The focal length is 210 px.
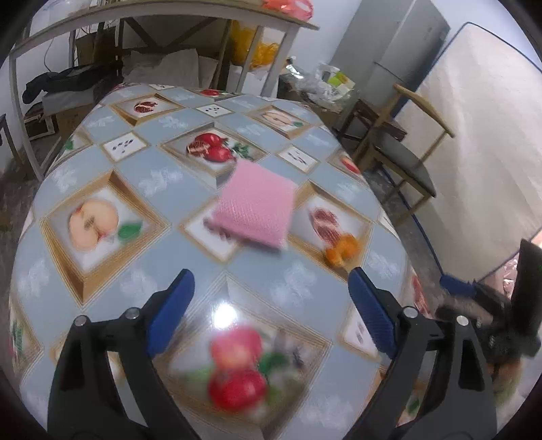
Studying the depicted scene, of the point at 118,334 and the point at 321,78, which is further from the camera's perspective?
the point at 321,78

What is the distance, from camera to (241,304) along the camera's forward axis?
0.593 ft

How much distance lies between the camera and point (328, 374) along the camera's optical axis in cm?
15.7

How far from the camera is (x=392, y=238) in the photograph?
0.308 metres

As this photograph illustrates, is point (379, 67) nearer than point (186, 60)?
No

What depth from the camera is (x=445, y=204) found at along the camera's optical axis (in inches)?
42.58

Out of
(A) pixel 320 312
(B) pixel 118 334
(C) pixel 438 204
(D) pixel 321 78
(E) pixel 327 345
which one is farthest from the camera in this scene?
(D) pixel 321 78

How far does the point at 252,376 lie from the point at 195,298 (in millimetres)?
89

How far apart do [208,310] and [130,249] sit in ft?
0.324

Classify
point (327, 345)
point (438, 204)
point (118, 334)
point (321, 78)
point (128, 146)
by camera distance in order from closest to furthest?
point (118, 334), point (327, 345), point (128, 146), point (438, 204), point (321, 78)

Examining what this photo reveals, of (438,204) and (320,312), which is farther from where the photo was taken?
(438,204)

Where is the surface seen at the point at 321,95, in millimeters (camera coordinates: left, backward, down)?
(-337, -1221, -812)

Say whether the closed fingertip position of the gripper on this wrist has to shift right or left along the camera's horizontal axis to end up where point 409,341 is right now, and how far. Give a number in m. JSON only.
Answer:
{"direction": "right", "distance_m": 0.050}

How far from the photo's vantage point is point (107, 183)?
0.201 m

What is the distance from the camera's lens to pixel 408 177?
76.9 centimetres

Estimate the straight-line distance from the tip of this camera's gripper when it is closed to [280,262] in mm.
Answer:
94

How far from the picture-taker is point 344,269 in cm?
24.4

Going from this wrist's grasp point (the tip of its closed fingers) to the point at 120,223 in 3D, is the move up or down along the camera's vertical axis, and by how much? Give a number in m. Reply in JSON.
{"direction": "up", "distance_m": 0.026}

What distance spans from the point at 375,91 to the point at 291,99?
735mm

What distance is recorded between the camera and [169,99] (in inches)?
14.74

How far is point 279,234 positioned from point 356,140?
1.723 meters

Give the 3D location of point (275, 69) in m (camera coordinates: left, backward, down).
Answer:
(-0.011, -0.545, -0.466)

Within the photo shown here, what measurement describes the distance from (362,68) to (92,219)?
1.871 meters

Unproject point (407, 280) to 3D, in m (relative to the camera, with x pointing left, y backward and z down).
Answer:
(-0.210, -0.263, 0.101)

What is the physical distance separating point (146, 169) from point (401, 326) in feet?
0.982

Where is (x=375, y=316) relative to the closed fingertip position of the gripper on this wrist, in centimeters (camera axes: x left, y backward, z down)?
(-4.7, 5.2, 1.1)

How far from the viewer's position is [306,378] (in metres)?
0.150
